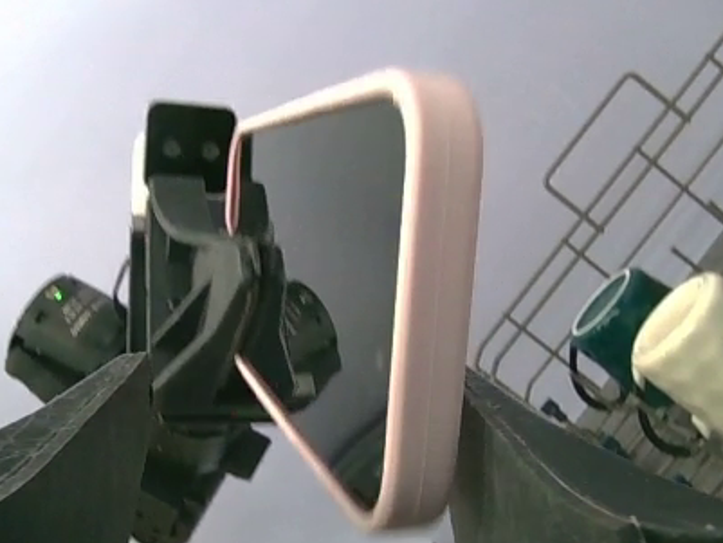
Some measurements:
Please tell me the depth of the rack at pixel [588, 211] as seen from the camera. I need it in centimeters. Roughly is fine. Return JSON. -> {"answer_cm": 81}
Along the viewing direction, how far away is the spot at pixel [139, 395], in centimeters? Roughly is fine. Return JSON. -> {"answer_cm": 14}
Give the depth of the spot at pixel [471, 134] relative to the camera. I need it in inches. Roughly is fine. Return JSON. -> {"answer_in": 4}
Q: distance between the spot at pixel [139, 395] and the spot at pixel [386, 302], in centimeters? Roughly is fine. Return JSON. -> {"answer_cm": 6}
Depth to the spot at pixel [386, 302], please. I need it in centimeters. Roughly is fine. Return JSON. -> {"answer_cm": 11}
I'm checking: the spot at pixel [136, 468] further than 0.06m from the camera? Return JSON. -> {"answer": true}
